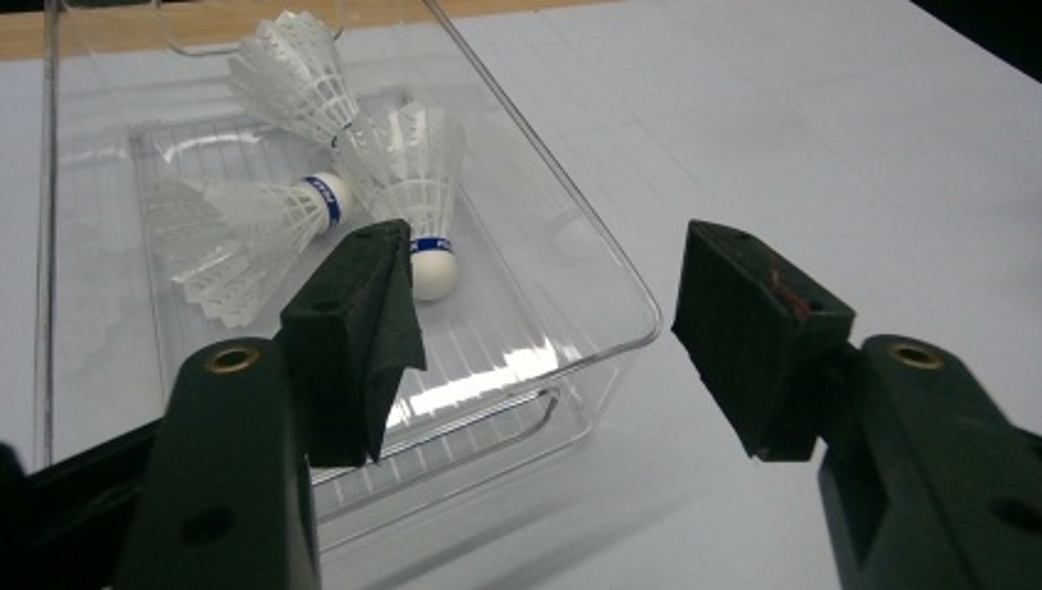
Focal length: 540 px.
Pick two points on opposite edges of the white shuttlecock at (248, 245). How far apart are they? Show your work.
Physical size ≈ 5.5 cm
Opposite edges: (247, 182), (251, 320)
Size in the image = √((251 - 247)² + (320 - 182)²) = 138 px
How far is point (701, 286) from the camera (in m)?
0.10
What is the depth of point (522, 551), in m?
0.19
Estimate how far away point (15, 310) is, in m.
0.21
